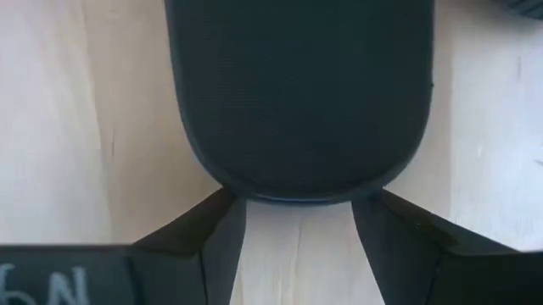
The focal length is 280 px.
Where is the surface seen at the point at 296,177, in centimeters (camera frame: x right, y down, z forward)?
(0.9, 0.8, 9.3)

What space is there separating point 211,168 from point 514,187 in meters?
0.139

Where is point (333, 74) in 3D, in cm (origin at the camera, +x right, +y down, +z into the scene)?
(2.1, -2.7, 9.5)

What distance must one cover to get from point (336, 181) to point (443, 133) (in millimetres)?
62

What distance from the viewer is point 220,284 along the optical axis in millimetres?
85

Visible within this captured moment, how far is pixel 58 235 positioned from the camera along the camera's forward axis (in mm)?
105

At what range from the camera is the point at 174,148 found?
4.19 inches

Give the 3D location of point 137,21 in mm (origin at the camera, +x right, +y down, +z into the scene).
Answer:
(-49, -48, 99)

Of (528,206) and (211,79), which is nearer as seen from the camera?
(211,79)

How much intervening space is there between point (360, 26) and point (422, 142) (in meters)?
0.057

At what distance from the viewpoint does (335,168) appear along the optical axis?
9.3cm

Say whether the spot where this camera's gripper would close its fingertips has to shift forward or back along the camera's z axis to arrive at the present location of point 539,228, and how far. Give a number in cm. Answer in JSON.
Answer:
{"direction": "forward", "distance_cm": 2.3}

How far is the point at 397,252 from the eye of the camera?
77 mm

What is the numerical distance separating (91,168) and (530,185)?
19.2cm

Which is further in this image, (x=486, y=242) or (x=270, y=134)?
(x=270, y=134)

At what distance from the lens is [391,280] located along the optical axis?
80mm

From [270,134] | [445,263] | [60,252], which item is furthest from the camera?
[270,134]

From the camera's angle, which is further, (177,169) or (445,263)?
(177,169)

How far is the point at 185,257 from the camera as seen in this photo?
0.183 feet

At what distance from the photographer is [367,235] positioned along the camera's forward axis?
0.093 m

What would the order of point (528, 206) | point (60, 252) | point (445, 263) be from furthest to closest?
1. point (528, 206)
2. point (445, 263)
3. point (60, 252)

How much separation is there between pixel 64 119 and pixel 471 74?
16.5 centimetres

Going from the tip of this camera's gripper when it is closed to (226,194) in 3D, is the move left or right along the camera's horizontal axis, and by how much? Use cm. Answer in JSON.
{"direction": "left", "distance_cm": 2.5}

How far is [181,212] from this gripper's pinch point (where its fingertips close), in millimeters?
47

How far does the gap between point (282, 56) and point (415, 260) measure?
0.073 meters

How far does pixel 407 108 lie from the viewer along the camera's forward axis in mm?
96

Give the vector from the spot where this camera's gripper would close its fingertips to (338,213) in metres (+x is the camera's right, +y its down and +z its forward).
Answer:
(0.019, 0.008, 0.009)
